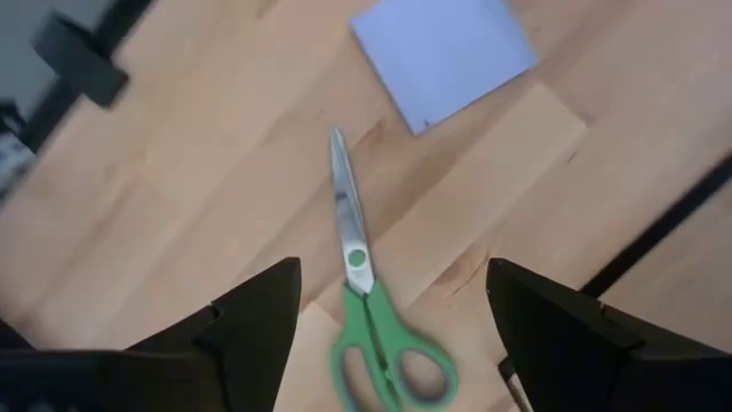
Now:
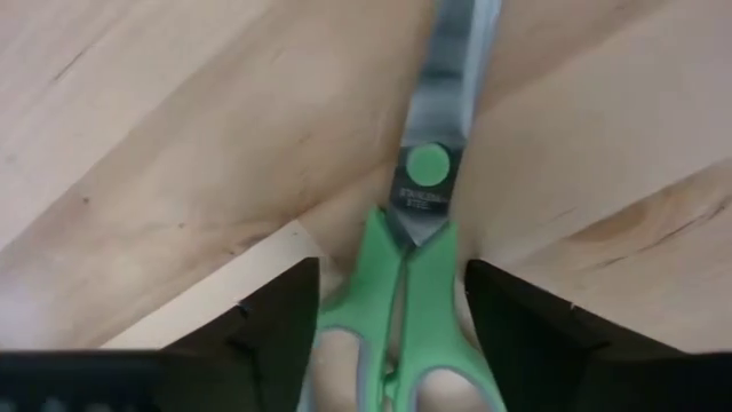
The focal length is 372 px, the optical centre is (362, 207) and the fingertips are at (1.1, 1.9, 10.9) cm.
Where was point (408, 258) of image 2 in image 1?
[365, 298]
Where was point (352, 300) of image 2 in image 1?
[344, 330]
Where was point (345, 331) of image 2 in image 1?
[353, 347]
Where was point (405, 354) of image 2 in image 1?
[385, 350]
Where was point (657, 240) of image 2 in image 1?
[470, 277]
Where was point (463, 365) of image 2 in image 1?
[417, 346]
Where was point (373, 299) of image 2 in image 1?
[357, 325]
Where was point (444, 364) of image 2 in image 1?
[406, 347]
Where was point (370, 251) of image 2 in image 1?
[346, 306]
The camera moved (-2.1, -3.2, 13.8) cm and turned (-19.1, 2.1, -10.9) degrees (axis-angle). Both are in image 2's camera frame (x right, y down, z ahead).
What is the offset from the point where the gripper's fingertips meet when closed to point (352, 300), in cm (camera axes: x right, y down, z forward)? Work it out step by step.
Same point in image 1: (344, 330)
Lens distortion: small
Without the rotation = (344, 330) rotated by (19.1, -2.1, 10.9) degrees = (321, 196)
Disparity in y = 196 - 300 = -104 px
Pixels from centre = 196 - 207 = -11 px
Depth = (focal length * move down - pixels from centre * move ahead) / disparity = (372 * (-3.2) - (-11) * 13.8) / (-104) = (-1190.4 - (-151.8)) / (-104) = -1038.6 / (-104) = 10.0 cm
Right of the camera = (x - centre x) * depth / focal length = (352 - 362) * 10.0 / 372 = -0.3 cm
Down from the camera = (y - centre y) * depth / focal length = (300 - 207) * 10.0 / 372 = 2.5 cm
Offset = (right, down, depth) - fingertips = (-0.3, 2.5, 10.0) - (1.1, 1.9, 10.9) = (-1.4, 0.6, -0.9) cm
Between the fingers? yes
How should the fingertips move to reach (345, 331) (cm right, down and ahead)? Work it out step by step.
Same point in image 1: (353, 347)
Lens distortion: small
Without the rotation = (353, 347) rotated by (19.1, -2.1, 10.9) degrees = (327, 213)
Disparity in y = 213 - 331 = -118 px
Pixels from centre = 213 - 207 = 6 px
Depth = (focal length * move down - pixels from centre * move ahead) / disparity = (372 * (-3.2) - 6 * 13.8) / (-118) = (-1190.4 - 82.8) / (-118) = -1273.2 / (-118) = 10.8 cm
Right of the camera = (x - centre x) * depth / focal length = (345 - 362) * 10.8 / 372 = -0.5 cm
Down from the camera = (y - centre y) * depth / focal length = (331 - 207) * 10.8 / 372 = 3.6 cm
Offset = (right, down, depth) - fingertips = (-0.5, 3.6, 10.8) - (1.1, 1.9, 10.9) = (-1.6, 1.7, -0.1) cm
Between the fingers? maybe
